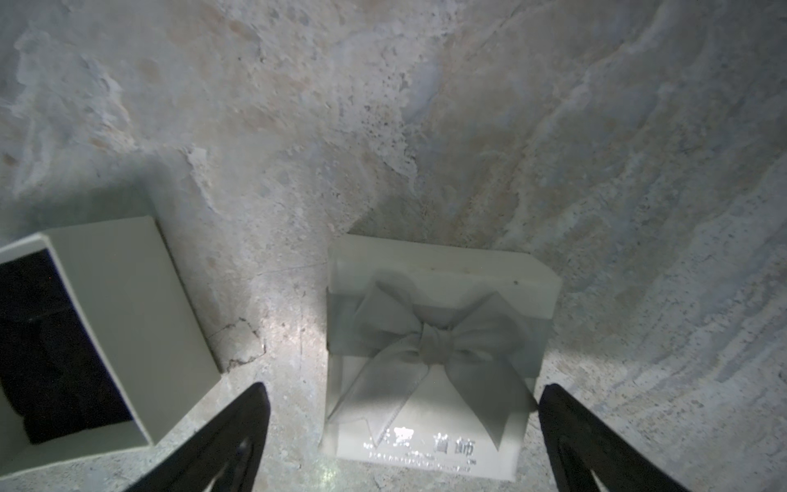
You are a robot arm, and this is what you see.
After flipping this image so top swaps with bottom, is the box at (119, 288) on the right or left?
Left.
To get the box at (119, 288) out of the picture by the longest sideways route, do I slide it left or right?
Right.
